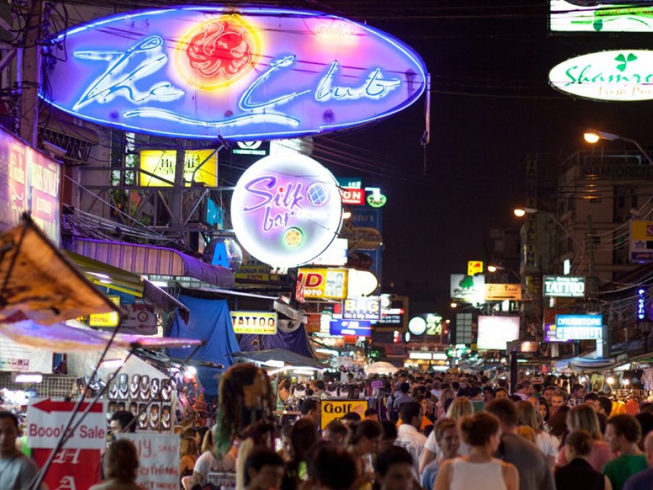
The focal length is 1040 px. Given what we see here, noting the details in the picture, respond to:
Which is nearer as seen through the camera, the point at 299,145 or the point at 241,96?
the point at 241,96

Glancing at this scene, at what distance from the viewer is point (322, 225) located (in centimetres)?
2072

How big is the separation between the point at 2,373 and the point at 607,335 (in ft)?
121

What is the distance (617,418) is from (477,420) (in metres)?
2.05

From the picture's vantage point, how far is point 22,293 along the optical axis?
6597 millimetres

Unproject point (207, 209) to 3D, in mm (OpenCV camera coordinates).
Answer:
(-3901, -1174, 33994)

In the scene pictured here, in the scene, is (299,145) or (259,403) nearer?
(259,403)

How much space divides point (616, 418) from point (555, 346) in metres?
65.6

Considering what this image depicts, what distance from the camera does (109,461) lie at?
665 centimetres

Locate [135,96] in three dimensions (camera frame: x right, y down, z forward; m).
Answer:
(-3.31, -2.56, 17.85)

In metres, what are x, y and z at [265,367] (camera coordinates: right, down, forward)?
(-1.77, 3.55, 30.14)

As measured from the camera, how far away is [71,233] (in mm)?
18572

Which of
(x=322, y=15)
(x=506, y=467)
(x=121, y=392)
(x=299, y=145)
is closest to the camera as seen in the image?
(x=506, y=467)

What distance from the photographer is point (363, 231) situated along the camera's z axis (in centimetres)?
5142

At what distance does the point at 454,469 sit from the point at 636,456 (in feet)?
6.91

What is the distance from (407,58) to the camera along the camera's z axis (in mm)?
17920

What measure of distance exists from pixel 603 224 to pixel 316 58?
64200 millimetres

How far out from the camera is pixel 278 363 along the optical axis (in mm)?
27809

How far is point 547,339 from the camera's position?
55.4 m

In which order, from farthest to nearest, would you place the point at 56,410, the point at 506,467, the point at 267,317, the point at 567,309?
the point at 567,309
the point at 267,317
the point at 56,410
the point at 506,467

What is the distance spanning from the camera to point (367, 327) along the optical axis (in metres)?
55.1

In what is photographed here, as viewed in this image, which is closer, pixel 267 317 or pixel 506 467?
pixel 506 467

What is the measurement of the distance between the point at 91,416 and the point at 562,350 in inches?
2651
